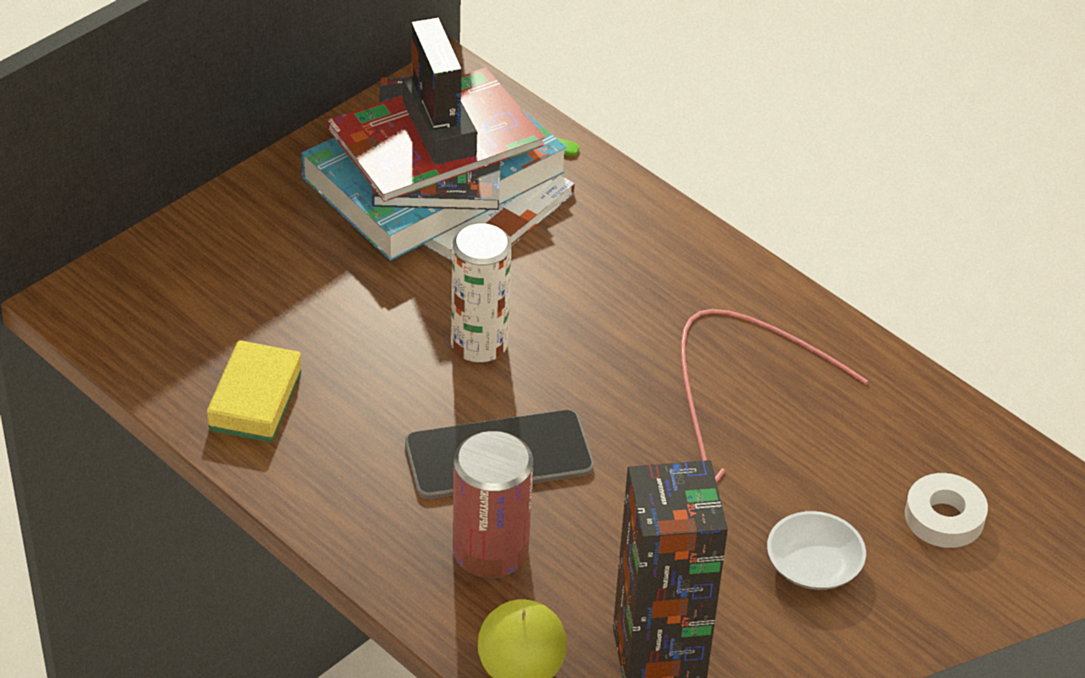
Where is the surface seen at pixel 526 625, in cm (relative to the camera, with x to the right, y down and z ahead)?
(-1.3, 23.2, 198.6)

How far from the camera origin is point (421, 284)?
2.35m

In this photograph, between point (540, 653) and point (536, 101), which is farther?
point (536, 101)

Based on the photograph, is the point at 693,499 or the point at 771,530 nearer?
the point at 693,499

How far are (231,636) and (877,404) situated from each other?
3.317 ft

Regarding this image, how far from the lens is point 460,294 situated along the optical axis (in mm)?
2226

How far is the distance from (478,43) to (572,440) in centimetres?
196.7

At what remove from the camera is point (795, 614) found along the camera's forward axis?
2.09 meters

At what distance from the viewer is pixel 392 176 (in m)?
2.35

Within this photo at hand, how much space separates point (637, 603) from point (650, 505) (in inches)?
3.51

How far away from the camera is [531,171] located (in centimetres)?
242.1

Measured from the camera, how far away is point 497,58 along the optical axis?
4.06 meters

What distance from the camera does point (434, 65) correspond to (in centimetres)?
231.3

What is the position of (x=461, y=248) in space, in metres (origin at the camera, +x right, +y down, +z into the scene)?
(-0.072, -0.081, 2.197)

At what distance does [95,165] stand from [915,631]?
87.5 centimetres

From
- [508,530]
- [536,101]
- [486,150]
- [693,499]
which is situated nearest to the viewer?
[693,499]

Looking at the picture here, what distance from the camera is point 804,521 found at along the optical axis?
214.5 centimetres
